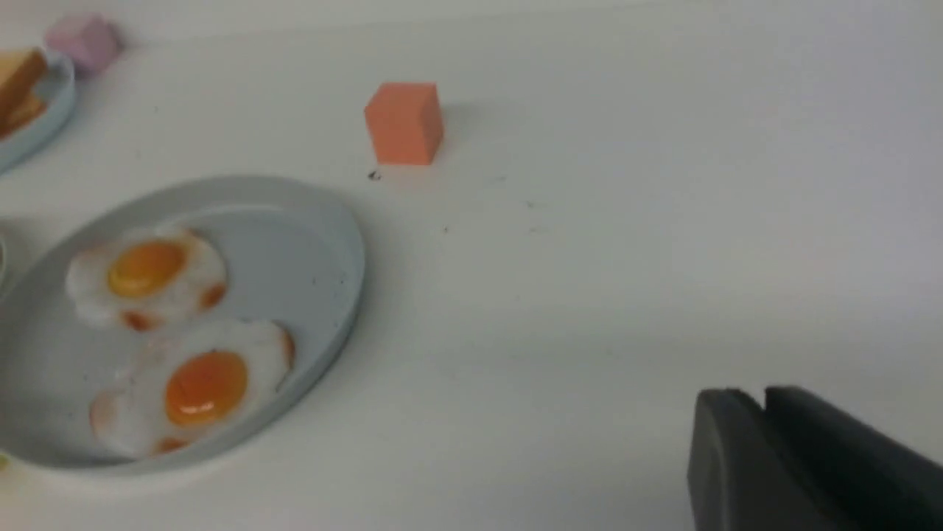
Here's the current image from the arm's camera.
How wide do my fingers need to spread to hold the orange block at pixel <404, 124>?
1.9 in
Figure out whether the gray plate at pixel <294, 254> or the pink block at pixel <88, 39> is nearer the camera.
Pretty sure it's the gray plate.
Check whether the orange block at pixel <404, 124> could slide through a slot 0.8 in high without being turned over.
no
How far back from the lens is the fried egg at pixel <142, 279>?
13.9 in, roughly.
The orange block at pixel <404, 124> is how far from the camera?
15.6 in.
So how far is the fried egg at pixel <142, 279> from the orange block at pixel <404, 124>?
Somewhere around 6.6 in.
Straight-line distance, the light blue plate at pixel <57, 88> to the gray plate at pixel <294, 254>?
I'd say 12.0 in.
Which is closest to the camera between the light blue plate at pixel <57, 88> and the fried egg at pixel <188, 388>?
The fried egg is closer to the camera.
